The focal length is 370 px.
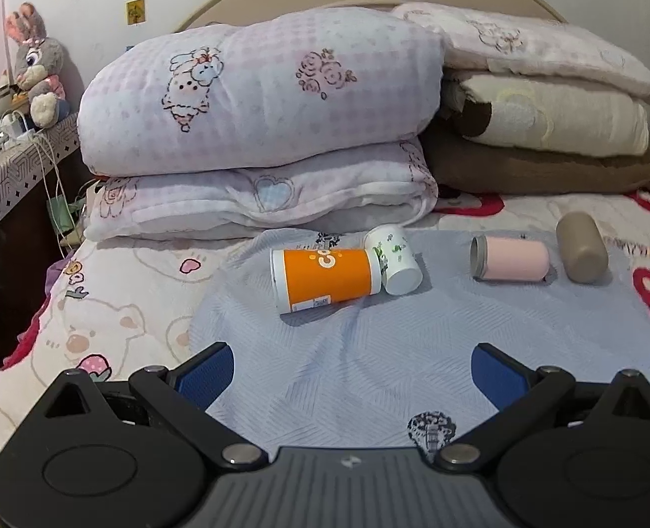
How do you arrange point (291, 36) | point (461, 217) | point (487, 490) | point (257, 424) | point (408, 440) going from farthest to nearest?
point (461, 217) → point (291, 36) → point (257, 424) → point (408, 440) → point (487, 490)

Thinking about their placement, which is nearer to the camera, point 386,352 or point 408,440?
point 408,440

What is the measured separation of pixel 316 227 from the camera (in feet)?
2.069

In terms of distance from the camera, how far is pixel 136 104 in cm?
49.5

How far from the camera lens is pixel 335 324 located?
0.457 metres

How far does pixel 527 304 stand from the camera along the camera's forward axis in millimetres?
456

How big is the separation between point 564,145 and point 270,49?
59.8 centimetres

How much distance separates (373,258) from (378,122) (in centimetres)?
21.8

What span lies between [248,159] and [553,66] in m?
0.607

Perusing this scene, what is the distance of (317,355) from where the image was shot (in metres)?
0.426

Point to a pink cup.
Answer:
[511, 258]

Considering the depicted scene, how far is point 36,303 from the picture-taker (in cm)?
99.7

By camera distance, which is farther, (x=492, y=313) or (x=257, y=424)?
(x=492, y=313)

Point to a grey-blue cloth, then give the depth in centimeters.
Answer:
[384, 359], 41.7 centimeters

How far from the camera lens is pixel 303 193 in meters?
0.599

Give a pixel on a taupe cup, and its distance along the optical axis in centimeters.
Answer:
[582, 246], 44.9 centimeters

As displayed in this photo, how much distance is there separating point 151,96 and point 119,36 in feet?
2.670

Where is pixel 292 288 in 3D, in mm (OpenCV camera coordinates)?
(-39, 30, 445)

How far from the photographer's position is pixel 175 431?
0.070 m

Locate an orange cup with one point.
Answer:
[324, 277]

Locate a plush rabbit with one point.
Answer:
[34,71]

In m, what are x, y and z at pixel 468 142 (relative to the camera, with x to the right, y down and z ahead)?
(0.282, -0.241, 0.671)
